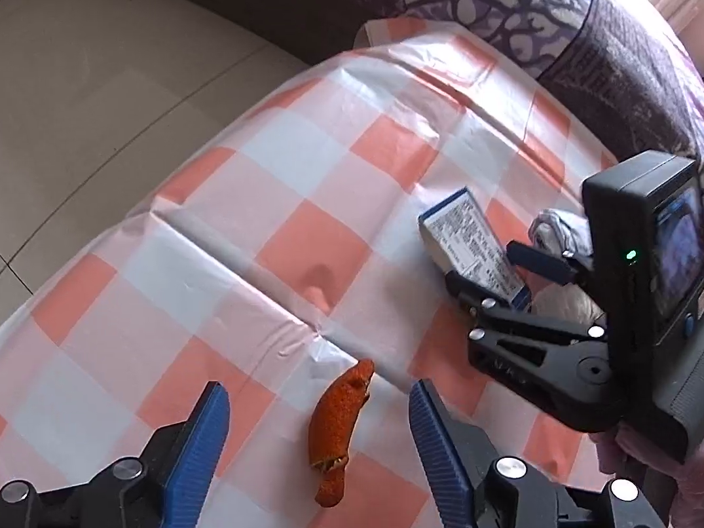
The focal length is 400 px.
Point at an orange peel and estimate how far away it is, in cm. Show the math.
Position in the image: (336, 437)
Edge pixels: (308, 423), (352, 435)
Apparent size = √((352 − 308)² + (435 − 423)²) = 46 px
True size ≈ 2.3 cm
Distance = focal length × true size / apparent size = 400 × 2.3 / 46 = 20.0 cm
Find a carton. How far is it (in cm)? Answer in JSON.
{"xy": [471, 247], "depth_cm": 25.0}
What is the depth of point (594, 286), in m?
0.204
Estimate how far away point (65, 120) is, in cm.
50.8
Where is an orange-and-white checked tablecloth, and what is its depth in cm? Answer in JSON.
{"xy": [262, 224], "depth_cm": 24.1}
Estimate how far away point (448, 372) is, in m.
0.244
